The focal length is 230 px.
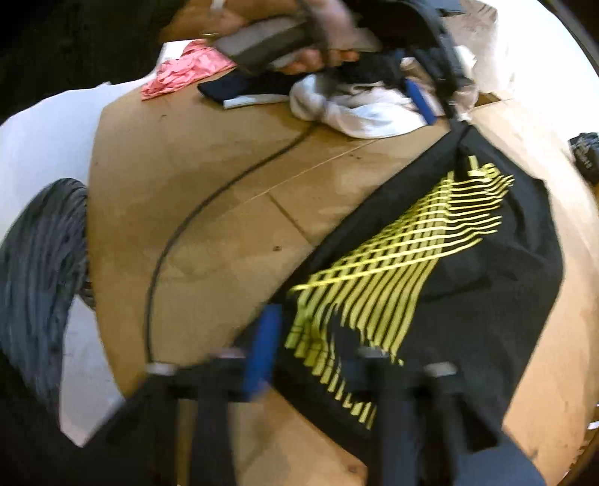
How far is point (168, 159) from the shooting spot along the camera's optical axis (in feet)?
0.741

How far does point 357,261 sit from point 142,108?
50.8cm

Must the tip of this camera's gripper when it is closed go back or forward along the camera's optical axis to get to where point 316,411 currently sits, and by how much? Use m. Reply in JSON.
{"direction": "back", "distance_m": 0.025}

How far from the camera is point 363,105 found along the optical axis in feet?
0.752

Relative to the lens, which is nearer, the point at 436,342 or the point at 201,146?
the point at 436,342

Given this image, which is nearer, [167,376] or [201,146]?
[167,376]

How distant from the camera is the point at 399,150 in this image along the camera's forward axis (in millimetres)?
240

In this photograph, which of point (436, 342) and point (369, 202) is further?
point (369, 202)

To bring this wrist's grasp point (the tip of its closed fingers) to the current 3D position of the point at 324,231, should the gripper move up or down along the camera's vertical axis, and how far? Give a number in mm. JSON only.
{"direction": "up", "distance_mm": 49}

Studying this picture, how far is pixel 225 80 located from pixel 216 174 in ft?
0.757

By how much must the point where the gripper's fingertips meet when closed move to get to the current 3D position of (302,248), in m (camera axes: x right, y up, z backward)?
(0.000, 0.036, -0.042)

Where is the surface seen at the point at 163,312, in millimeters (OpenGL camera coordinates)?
(-101, -48, -141)

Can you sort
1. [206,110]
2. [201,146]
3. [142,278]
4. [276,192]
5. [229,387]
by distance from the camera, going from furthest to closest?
[206,110], [201,146], [276,192], [142,278], [229,387]

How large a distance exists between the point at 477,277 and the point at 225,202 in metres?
0.227

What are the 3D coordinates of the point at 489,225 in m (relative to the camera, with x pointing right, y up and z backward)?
(0.189, 0.022, -0.171)

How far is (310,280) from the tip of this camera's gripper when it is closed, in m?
0.019

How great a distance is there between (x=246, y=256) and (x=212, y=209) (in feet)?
0.191

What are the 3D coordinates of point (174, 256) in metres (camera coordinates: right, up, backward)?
(-0.101, -0.007, -0.163)

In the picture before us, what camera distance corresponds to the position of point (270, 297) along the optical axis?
0.151m

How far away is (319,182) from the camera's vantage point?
20.6cm

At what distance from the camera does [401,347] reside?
125 millimetres

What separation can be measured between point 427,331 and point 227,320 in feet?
0.442

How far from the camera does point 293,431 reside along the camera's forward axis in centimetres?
10.8

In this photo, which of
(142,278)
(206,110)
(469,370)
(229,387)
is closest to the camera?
(229,387)

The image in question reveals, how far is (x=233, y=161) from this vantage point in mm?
219

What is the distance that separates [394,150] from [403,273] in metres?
0.167

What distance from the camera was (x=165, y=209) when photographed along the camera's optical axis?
0.615 feet
